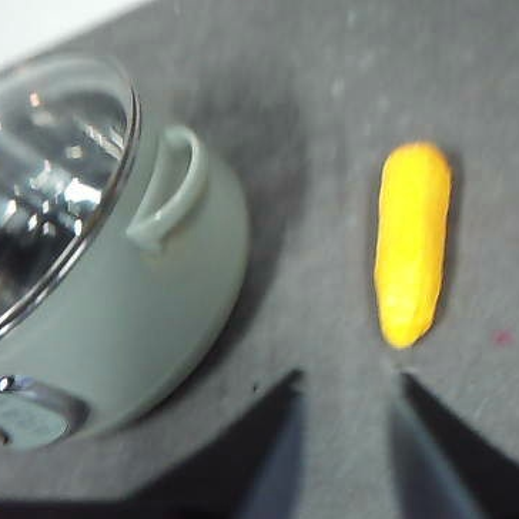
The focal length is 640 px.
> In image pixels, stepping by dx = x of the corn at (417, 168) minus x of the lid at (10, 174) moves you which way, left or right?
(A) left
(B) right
B
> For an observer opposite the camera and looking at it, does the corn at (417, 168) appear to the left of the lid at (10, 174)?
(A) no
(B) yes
B
